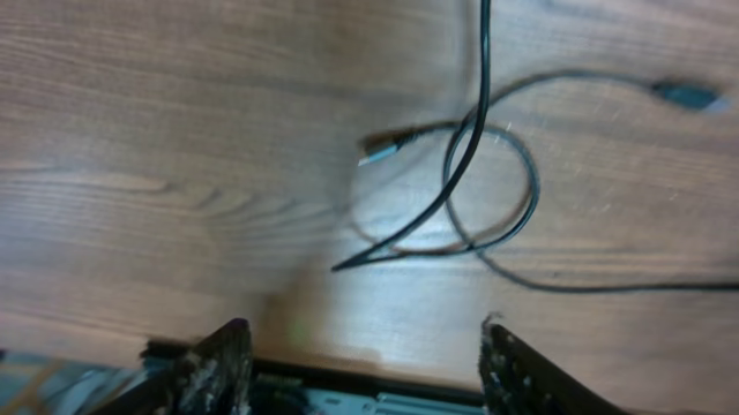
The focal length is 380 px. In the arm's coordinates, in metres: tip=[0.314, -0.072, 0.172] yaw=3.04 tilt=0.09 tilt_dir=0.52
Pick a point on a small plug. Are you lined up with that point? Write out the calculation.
Small plug: pixel (696, 97)
Where the gripper would land: (389, 128)
Error right in the image: about 0.184 m
Error up in the image: about 0.027 m
Image right, in the arm's axes = (cos(yaw), sin(yaw)) = (cos(3.04), sin(3.04)) = (-0.995, 0.101)
Image up, in the arm's axes = (-sin(yaw), cos(yaw)) = (-0.101, -0.995)
Move = error right * image right + error up * image up = 0.184 * (-0.995, 0.101) + 0.027 * (-0.101, -0.995) = (-0.186, -0.008) m
New position = tip + move = (0.314, -0.072) + (-0.186, -0.008) = (0.128, -0.080) m
Length of the move = sqrt((-0.186)^2 + (-0.008)^2) = 0.186 m
Lined up (within 0.02 m)? 0.186 >= 0.02, so no
